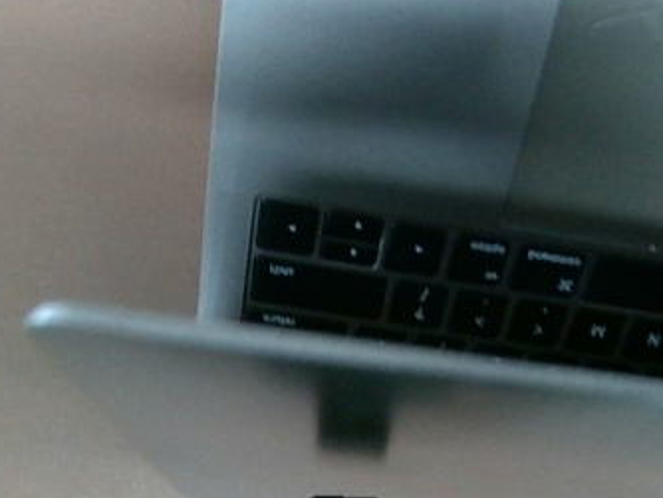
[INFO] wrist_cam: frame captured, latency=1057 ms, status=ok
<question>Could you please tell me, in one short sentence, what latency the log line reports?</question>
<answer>The log line reports a latency of 1057 ms.</answer>
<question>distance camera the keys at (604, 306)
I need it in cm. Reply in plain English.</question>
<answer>The camera is 23.2 centimetres from the keys at (604, 306).</answer>
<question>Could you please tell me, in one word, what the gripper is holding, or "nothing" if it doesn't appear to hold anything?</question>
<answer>Nothing</answer>
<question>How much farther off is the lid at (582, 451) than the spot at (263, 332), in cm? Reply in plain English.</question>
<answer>Roughly 3.2 centimetres farther from the camera.</answer>
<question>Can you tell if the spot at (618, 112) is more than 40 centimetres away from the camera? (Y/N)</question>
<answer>N</answer>
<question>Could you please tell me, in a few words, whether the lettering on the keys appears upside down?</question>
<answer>Yes, it appears upside down.</answer>
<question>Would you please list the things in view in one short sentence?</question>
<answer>A partly open silver laptop with a black keyboard and a touchpad is on a plain brownish surface.</answer>
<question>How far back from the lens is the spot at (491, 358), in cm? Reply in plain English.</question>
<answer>The depth is 24.2 centimetres.</answer>
